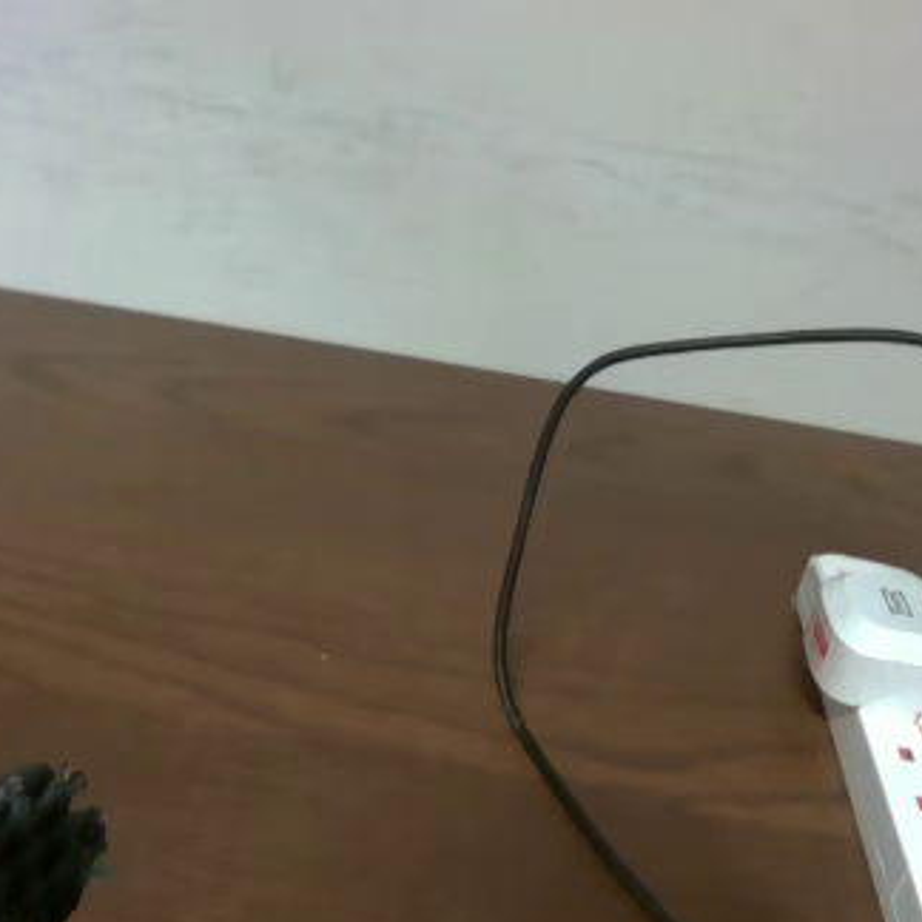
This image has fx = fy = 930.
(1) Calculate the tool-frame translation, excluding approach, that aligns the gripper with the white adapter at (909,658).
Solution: 13.8 centimeters right, 11.4 centimeters down
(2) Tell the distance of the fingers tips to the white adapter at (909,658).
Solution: 27.2 centimeters
